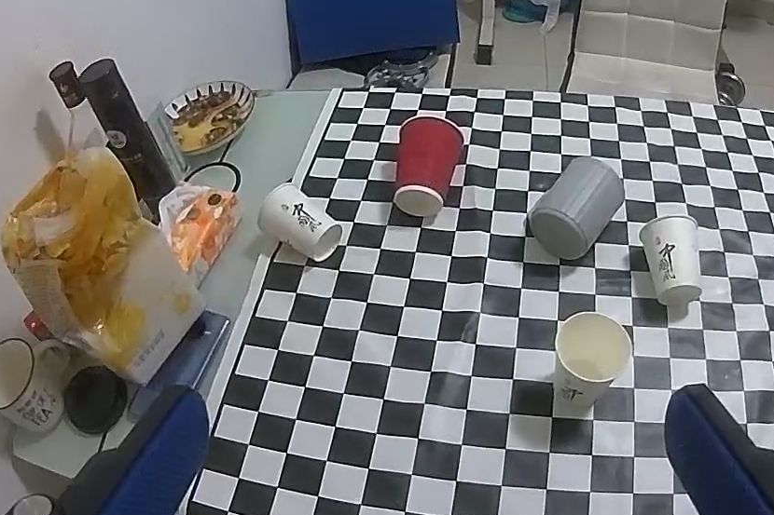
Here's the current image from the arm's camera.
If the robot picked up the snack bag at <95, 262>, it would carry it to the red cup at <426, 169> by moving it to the right in the frame.
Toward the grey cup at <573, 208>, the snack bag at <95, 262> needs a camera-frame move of 487 millimeters to the right, 55 millimeters up and 149 millimeters forward.
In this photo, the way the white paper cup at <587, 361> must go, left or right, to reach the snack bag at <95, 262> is left.
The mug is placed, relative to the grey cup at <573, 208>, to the left in this shot.
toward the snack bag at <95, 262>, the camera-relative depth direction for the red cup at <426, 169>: closer
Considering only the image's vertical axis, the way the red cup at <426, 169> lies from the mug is up.
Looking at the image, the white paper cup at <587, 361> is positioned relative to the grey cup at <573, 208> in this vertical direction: down.
